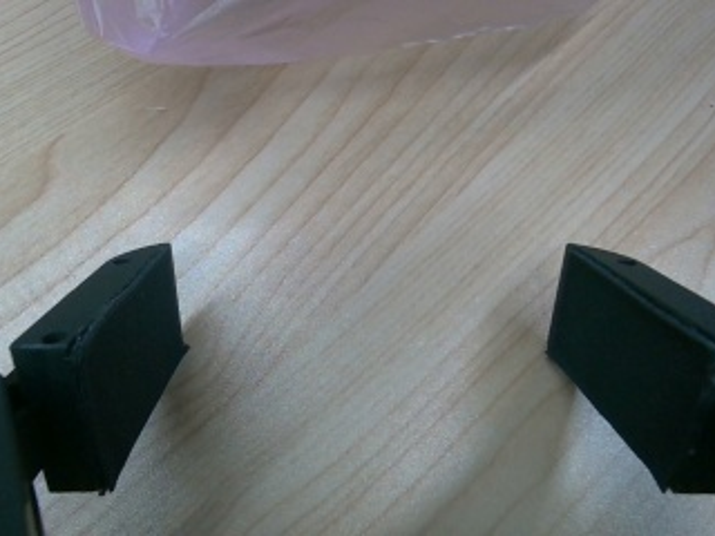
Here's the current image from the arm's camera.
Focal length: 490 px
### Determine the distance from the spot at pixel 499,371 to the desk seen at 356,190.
It comes to 5.4 cm.

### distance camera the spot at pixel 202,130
I'd estimate 12.7 cm.

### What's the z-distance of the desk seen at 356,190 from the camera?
12.1 cm, roughly.

